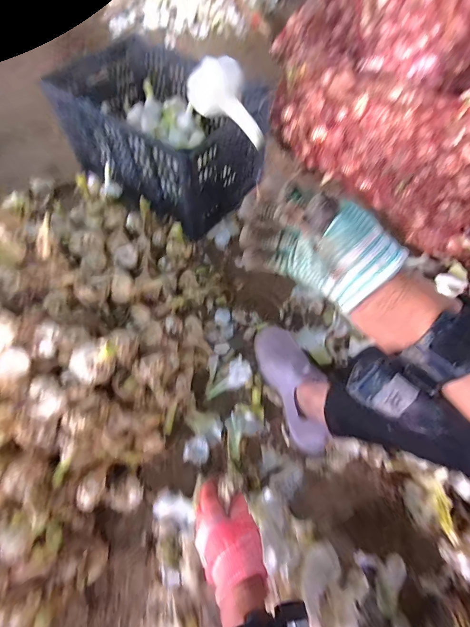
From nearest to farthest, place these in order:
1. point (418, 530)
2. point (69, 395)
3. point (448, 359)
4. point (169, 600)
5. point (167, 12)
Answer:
point (448, 359), point (69, 395), point (169, 600), point (418, 530), point (167, 12)

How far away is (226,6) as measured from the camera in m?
1.21

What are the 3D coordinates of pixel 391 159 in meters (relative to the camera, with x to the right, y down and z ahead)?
(0.371, -0.365, 0.691)

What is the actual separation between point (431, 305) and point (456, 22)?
0.97m

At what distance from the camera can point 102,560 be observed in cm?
43.6

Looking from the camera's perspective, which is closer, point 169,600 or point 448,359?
point 448,359

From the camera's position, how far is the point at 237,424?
535 mm

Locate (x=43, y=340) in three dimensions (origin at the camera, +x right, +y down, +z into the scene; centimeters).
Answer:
(-25.2, 3.5, 38.2)

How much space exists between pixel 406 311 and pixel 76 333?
1.348 ft

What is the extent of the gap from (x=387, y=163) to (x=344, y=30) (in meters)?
0.67

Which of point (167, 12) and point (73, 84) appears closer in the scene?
point (73, 84)

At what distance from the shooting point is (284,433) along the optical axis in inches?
20.94

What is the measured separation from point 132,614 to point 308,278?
21.67 inches

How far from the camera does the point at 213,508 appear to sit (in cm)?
35.8

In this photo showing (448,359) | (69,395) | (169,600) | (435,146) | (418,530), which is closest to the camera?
(448,359)

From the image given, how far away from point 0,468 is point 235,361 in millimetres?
374

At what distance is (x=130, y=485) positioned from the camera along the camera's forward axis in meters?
0.47

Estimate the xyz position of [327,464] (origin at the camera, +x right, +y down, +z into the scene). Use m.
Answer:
(0.163, 0.265, 0.513)

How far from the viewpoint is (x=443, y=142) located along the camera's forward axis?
668mm

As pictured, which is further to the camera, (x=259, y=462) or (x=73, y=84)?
(x=73, y=84)

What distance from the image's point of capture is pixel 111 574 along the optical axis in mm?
449

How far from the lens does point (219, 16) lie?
47.42 inches

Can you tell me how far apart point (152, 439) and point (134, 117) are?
2.663 ft
